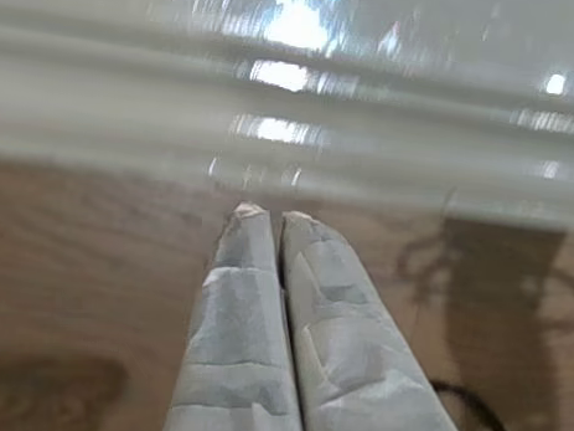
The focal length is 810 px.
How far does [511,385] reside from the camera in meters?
0.92

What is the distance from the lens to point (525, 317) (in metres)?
0.91

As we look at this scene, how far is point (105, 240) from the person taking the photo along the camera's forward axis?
2.470 ft

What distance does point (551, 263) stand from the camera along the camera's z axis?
0.91m

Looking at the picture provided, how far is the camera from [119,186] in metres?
0.75

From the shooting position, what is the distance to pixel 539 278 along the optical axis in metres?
0.91

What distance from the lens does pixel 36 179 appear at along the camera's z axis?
2.374ft

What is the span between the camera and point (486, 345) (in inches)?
35.45

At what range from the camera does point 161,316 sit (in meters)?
0.78
